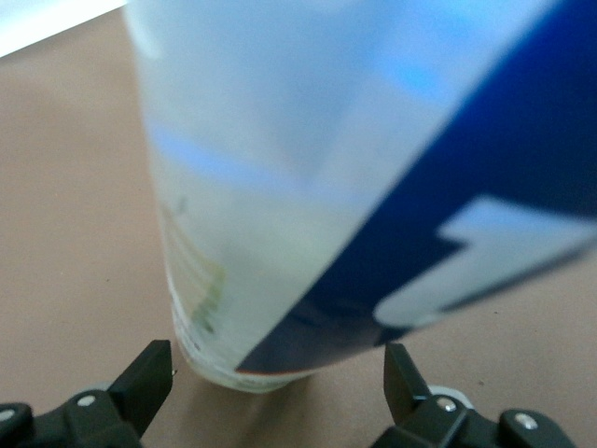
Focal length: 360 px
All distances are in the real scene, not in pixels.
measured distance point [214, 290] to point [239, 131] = 2.2 inches
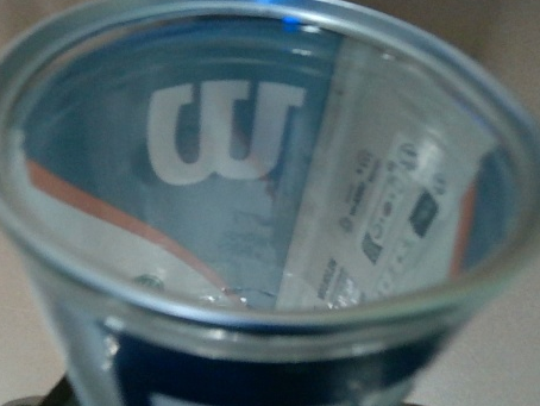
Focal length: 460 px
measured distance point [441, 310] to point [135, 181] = 3.7 inches
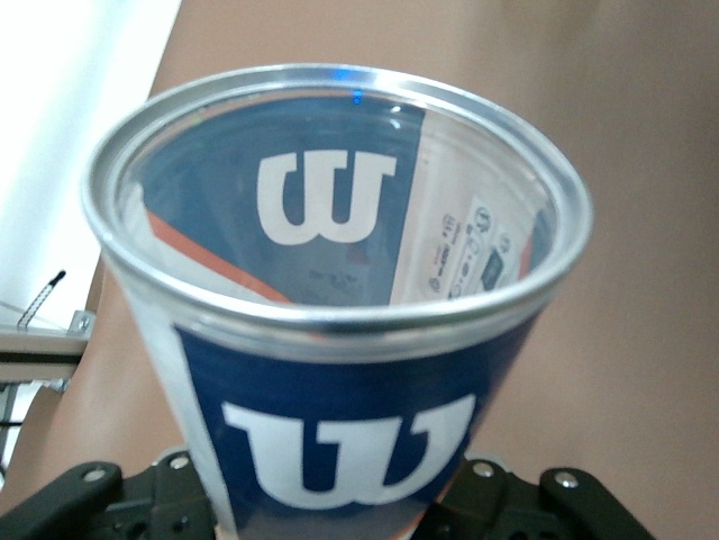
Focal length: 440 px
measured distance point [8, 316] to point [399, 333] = 21.4 inches
